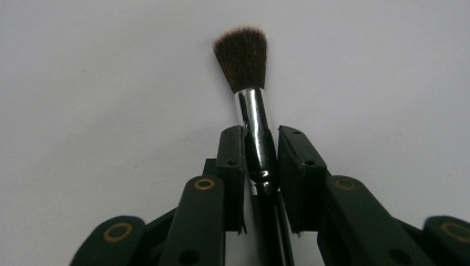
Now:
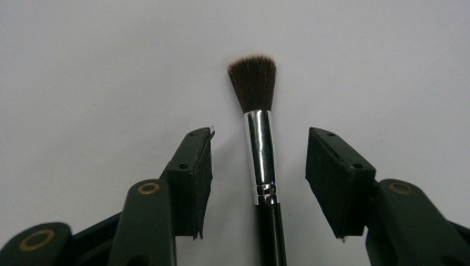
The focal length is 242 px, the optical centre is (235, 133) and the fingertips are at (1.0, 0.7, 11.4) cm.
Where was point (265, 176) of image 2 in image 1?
[262, 162]
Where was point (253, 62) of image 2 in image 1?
[239, 35]
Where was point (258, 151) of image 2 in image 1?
[253, 133]
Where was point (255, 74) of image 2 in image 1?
[243, 49]
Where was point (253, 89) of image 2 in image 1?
[241, 65]
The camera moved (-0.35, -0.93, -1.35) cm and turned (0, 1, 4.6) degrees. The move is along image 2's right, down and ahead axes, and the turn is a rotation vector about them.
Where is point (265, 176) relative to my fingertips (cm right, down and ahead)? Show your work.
Same point in image 1: (262, 162)
Lens distortion: small
With the camera's turn undone = (262, 162) rotated by (0, -1, -4.6) degrees = (260, 160)
Shift in y = 160 − 176 = -16 px
Pixels from centre = 160 − 133 = 27 px
Depth = (focal length × move down − pixels from centre × move ahead) ÷ shift = (242 × (-0.93) − 27 × (-1.35)) ÷ (-16) = (-225.06 − (-36.45)) ÷ (-16) = -188.61 ÷ (-16) = 11.8 cm
Right of the camera = (x − centre x) × depth ÷ focal length = (265 − 235) × 11.8 ÷ 242 = 1.5 cm
Down from the camera = (y − centre y) × depth ÷ focal length = (176 − 133) × 11.8 ÷ 242 = 2.1 cm
Offset = (right, down, depth) − fingertips = (1.5, 2.1, 11.8) − (1.0, 0.7, 11.4) = (0.5, 1.4, 0.4) cm
Is that point where the fingertips would close? maybe
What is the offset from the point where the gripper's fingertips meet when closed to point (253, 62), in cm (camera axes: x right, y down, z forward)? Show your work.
Same point in image 1: (239, 35)
Lens distortion: small
With the camera's turn undone = (239, 35) rotated by (0, -1, -4.6) degrees = (227, 35)
Shift in y = 35 − 62 = -27 px
Pixels from centre = 35 − 133 = -98 px
Depth = (focal length × move down − pixels from centre × move ahead) ÷ shift = (242 × (-0.93) − (-98) × (-1.35)) ÷ (-27) = (-225.06 − 132.3) ÷ (-27) = -357.36 ÷ (-27) = 13.2 cm
Right of the camera = (x − centre x) × depth ÷ focal length = (253 − 235) × 13.2 ÷ 242 = 1.0 cm
Down from the camera = (y − centre y) × depth ÷ focal length = (62 − 133) × 13.2 ÷ 242 = -3.9 cm
Offset = (right, down, depth) − fingertips = (1.0, -3.9, 13.2) − (1.0, 0.7, 11.4) = (0.0, -4.6, 1.8) cm
Is that point where the fingertips would close? no
